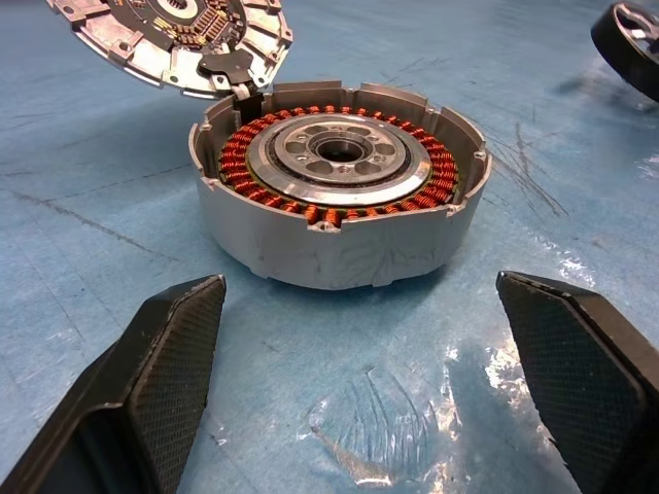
Q1. What distance is the spot at pixel (194, 213) from the camera at?
A1. 14.8 cm

Q2. How far away does the spot at pixel (410, 159) sit from the point where this was shot?
A2. 13.7 cm

Q3. How far does the spot at pixel (564, 395) lie from the point of view of this shot?
A3. 7.4 cm

Q4. How far does the spot at pixel (516, 57) lie from the point of view of this shot?
A4. 33.4 cm

Q5. please estimate depth for the spot at pixel (292, 144)
A5. 14.0 cm

Q6. So how far is the spot at pixel (292, 144) from the spot at pixel (410, 159)?
A6. 4.1 cm

